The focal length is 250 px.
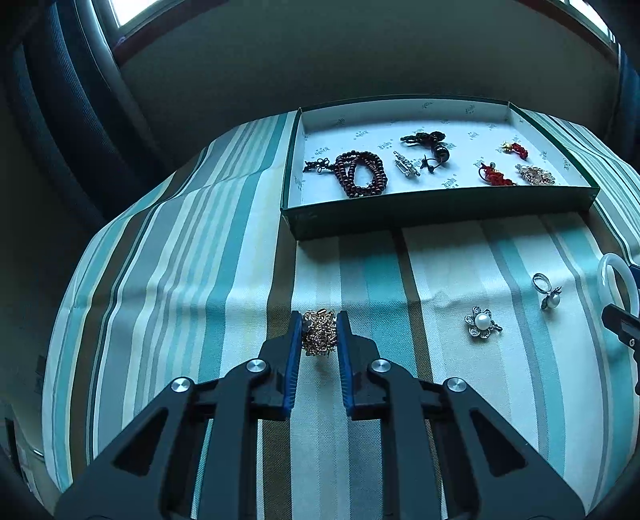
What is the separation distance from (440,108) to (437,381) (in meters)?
0.345

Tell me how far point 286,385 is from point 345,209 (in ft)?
0.415

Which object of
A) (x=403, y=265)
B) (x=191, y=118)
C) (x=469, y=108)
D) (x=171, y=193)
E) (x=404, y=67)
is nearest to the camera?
(x=403, y=265)

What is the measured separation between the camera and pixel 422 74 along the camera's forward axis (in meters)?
0.510

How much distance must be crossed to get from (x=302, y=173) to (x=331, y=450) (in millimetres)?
243

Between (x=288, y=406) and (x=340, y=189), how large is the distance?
7.73 inches

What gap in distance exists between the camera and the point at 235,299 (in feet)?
0.571

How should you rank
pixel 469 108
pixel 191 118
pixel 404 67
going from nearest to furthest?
pixel 469 108 → pixel 404 67 → pixel 191 118

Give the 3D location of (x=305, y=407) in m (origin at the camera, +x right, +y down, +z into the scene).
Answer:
(-0.008, 0.085, 0.123)

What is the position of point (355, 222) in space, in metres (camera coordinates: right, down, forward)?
(0.027, -0.027, 0.179)

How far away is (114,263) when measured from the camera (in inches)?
9.74

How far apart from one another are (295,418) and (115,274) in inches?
11.00

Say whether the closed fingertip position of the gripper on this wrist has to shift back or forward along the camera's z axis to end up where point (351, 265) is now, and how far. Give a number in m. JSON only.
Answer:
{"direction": "forward", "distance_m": 0.043}

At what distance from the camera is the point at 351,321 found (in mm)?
149

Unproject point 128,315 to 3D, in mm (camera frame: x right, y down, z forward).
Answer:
(-193, 57, 188)

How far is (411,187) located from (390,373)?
181 millimetres

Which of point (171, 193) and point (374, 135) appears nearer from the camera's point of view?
point (374, 135)

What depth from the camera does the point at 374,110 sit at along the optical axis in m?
0.290

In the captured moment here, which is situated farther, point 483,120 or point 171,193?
point 171,193

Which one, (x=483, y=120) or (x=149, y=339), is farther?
(x=483, y=120)

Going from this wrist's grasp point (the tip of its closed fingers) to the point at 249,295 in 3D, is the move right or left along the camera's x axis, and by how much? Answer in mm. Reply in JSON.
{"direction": "left", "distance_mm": 51}

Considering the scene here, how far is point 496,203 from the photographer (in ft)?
0.513

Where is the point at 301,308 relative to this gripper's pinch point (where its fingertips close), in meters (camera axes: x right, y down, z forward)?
(-0.012, -0.002, 0.030)

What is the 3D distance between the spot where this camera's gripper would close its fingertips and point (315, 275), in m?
0.051

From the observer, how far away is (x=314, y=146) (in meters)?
0.282

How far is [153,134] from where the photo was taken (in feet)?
1.975

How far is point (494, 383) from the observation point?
10.4 cm
